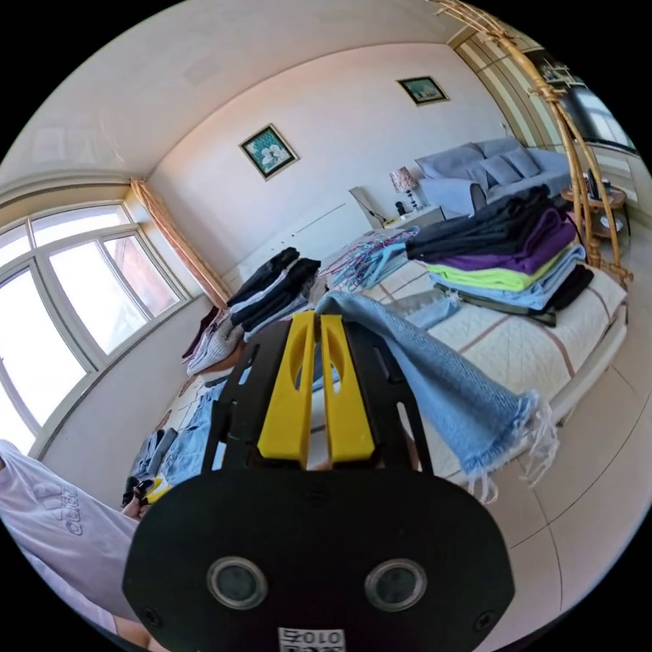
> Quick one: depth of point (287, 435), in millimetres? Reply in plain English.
Measured from the camera, point (287, 435) is 62 millimetres away.
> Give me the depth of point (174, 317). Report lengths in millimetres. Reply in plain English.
The distance from the camera to point (174, 317) is 1693 millimetres.
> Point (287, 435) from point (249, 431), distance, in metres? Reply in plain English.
A string stretched from point (287, 435) to point (249, 431) would measure 0.013 metres.
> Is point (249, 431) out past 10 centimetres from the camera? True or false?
False
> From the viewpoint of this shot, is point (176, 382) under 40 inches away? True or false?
False
